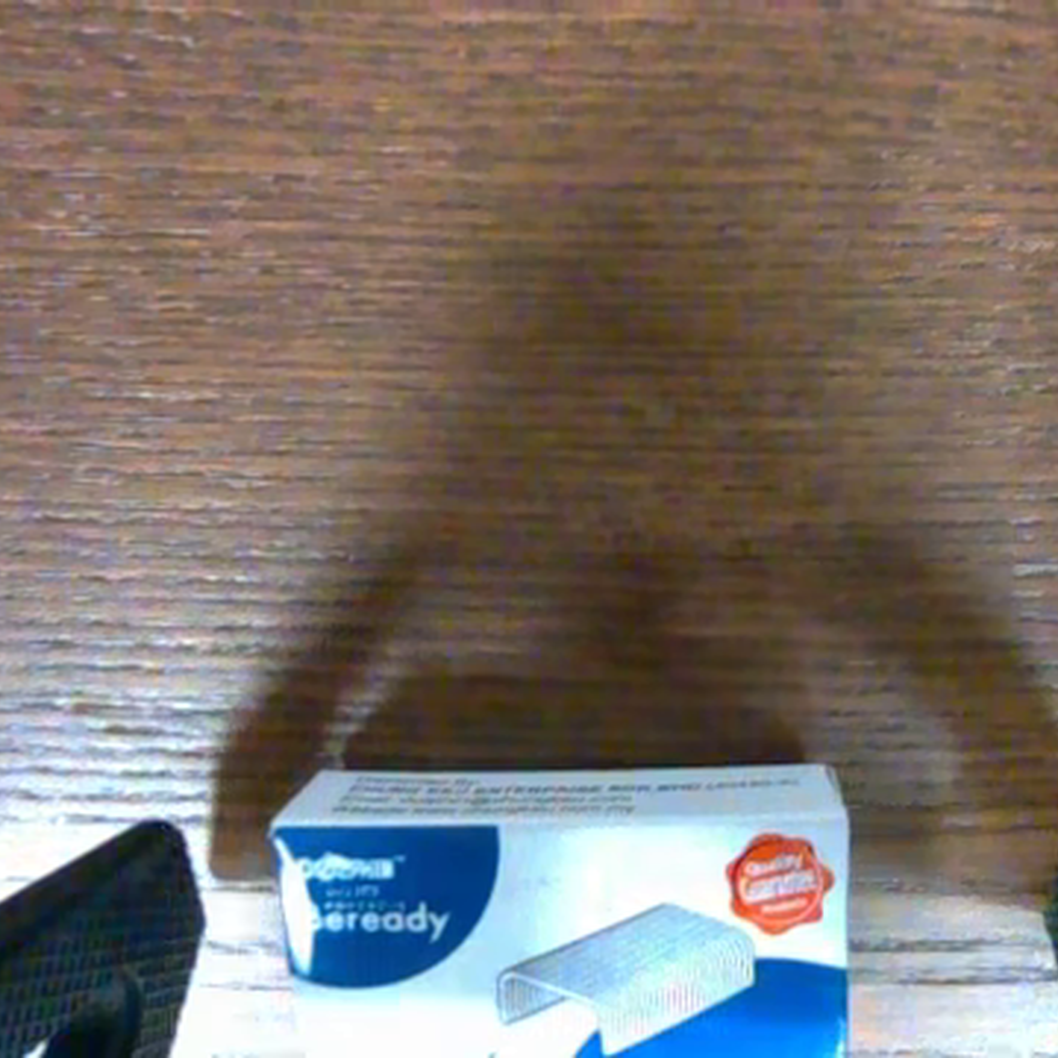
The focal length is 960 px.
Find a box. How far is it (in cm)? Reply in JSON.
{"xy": [539, 912], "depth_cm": 8.4}
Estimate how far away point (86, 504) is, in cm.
9.8
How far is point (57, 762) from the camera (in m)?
0.102
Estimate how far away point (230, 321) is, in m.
0.094
